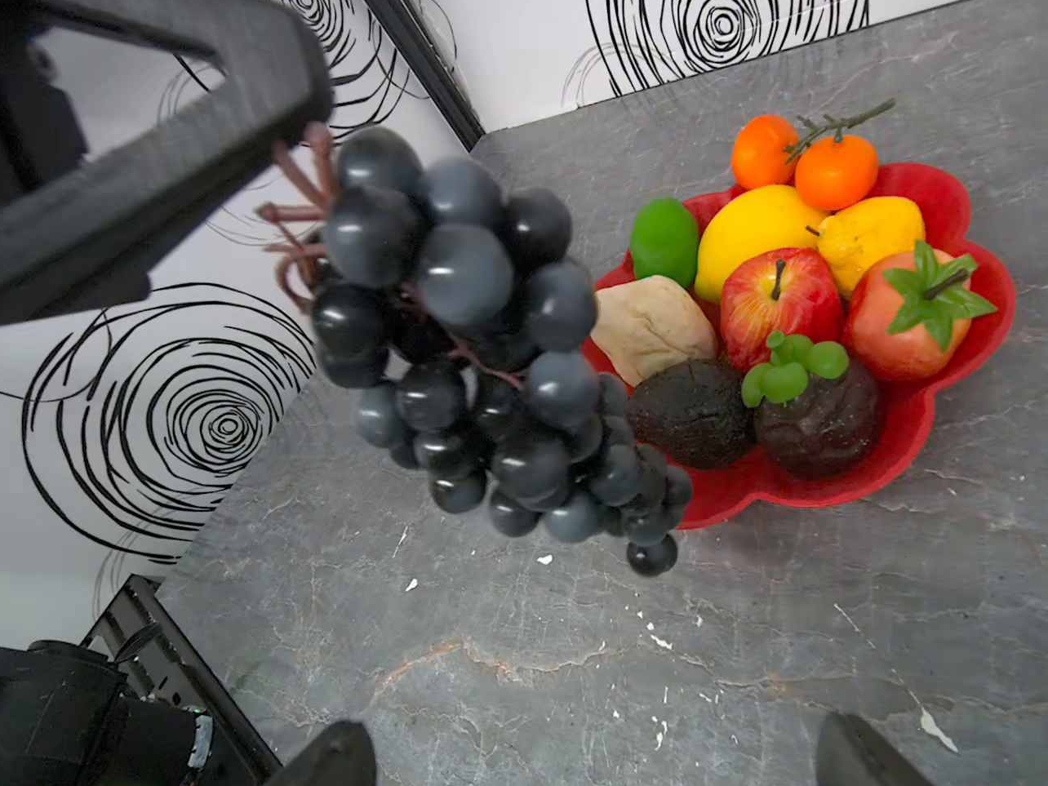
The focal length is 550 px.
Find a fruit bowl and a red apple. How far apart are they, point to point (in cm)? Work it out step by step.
Fruit bowl: pixel (923, 184), depth ~ 30.7 cm
Red apple: pixel (782, 296), depth ~ 28.8 cm
Offset across the image ~ 10.7 cm
Depth offset = 30.7 - 28.8 = 1.9 cm
Straight-line distance = sqrt(offset across the image**2 + depth offset**2) = sqrt(10.7**2 + 1.9**2) = 10.9 cm
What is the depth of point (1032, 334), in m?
0.283
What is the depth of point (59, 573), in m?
0.588
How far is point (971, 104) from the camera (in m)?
0.385
